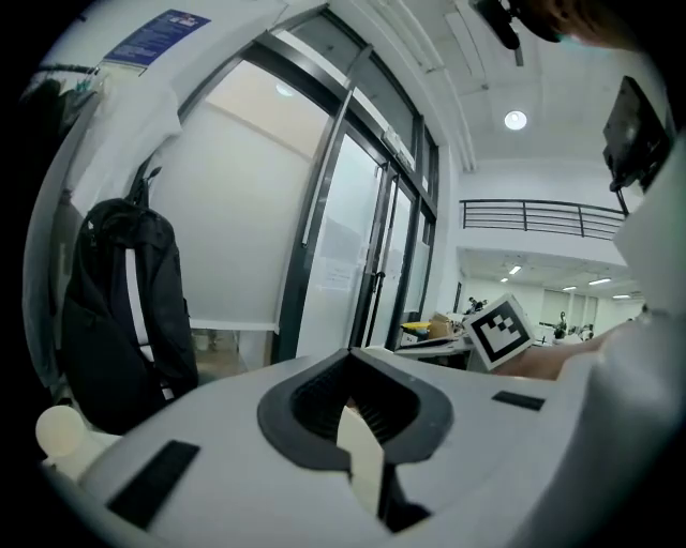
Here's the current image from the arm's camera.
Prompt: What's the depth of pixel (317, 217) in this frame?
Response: about 42.9 in

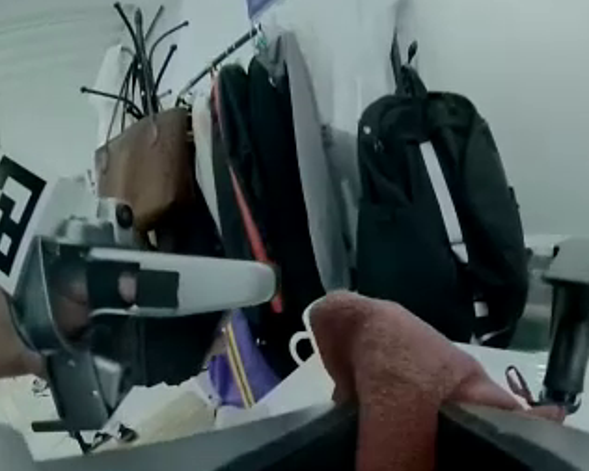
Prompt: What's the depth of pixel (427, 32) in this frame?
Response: about 34.3 in

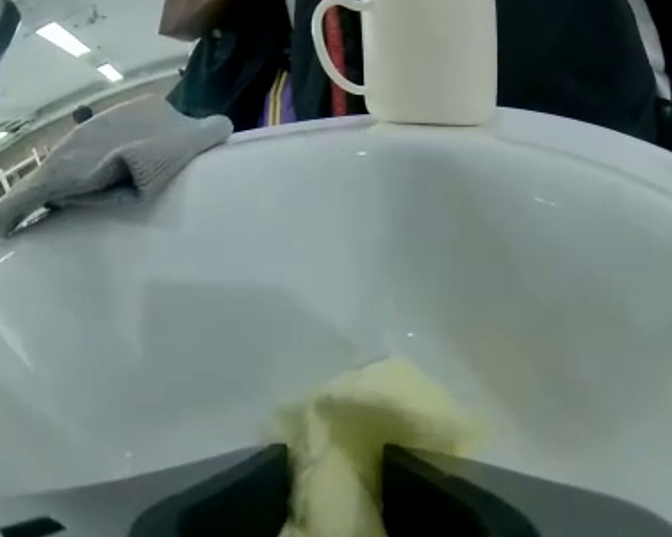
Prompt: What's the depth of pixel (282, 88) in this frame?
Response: about 22.8 in

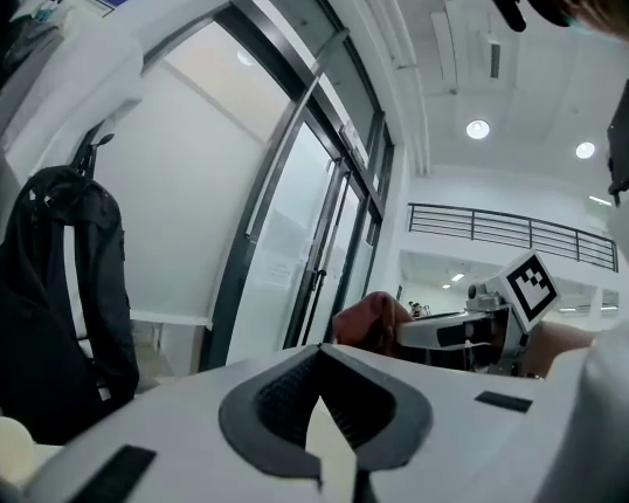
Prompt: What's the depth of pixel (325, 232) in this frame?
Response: about 68.7 in

